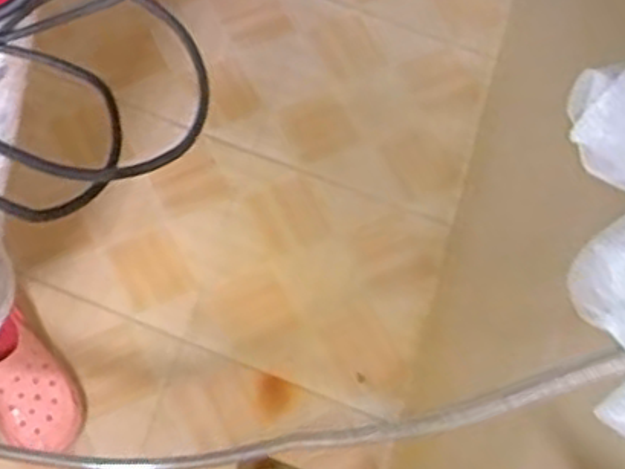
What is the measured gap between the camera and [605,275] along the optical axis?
44.0 cm

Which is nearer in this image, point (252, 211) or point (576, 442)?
point (576, 442)

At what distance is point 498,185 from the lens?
4.828 feet

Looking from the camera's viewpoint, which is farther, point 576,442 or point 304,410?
point 304,410

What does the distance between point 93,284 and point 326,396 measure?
331 millimetres

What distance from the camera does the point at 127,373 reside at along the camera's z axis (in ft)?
3.768

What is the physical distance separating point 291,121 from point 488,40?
1.091 ft

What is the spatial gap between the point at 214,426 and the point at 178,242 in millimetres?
255

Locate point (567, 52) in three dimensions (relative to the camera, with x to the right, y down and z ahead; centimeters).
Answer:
(36.0, -26.7, 145.6)

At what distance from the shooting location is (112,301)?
3.876 ft

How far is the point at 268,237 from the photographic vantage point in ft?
4.189

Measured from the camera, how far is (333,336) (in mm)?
1248

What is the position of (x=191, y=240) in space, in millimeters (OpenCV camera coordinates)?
(-165, 9, 1249)

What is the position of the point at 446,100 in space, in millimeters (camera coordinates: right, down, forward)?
(185, -195, 1400)

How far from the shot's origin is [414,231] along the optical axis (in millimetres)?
1320

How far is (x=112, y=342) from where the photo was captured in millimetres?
1159

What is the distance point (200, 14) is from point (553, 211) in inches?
22.42

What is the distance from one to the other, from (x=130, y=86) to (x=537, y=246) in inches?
24.38

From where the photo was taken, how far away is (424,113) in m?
1.380

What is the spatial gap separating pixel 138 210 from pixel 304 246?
233 millimetres
